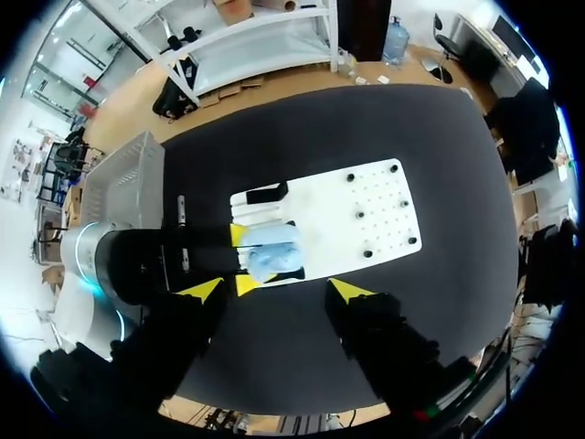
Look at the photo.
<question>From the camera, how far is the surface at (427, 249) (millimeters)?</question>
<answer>Its depth is about 253 millimeters.</answer>
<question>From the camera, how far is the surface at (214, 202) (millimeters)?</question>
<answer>Its depth is about 331 millimeters.</answer>
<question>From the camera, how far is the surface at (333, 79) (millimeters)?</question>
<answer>Its depth is about 1149 millimeters.</answer>
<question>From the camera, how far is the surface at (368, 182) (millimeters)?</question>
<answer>Its depth is about 284 millimeters.</answer>
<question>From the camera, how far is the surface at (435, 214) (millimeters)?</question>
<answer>Its depth is about 258 millimeters.</answer>
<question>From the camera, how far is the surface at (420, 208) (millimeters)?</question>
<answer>Its depth is about 265 millimeters.</answer>
